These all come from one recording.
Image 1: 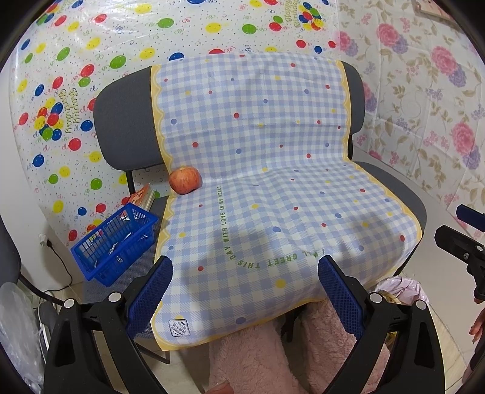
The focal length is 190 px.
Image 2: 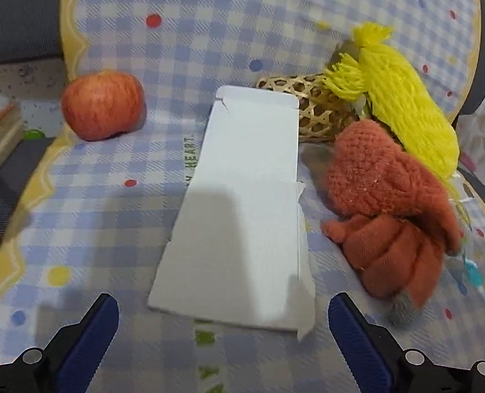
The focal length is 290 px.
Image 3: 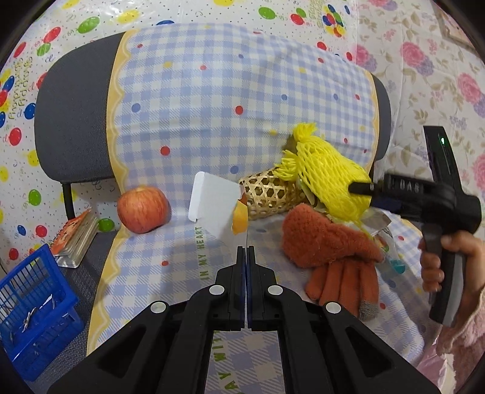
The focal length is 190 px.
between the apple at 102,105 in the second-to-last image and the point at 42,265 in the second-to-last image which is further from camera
the apple at 102,105 in the second-to-last image
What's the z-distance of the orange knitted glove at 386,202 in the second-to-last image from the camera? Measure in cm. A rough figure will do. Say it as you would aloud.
eighteen centimetres
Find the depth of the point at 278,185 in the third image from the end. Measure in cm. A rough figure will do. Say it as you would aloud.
forty-four centimetres
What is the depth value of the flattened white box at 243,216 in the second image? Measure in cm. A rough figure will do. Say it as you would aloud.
nineteen centimetres
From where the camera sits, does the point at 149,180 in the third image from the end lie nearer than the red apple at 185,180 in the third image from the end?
no
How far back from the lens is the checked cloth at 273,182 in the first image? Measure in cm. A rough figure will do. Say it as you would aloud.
forty-six centimetres
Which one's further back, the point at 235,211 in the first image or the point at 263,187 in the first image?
the point at 263,187 in the first image
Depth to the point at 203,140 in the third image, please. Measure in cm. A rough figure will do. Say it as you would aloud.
twenty-six centimetres
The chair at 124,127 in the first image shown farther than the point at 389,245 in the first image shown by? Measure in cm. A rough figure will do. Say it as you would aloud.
ten centimetres
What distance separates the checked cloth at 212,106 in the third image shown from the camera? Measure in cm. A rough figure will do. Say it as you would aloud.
twenty-four centimetres
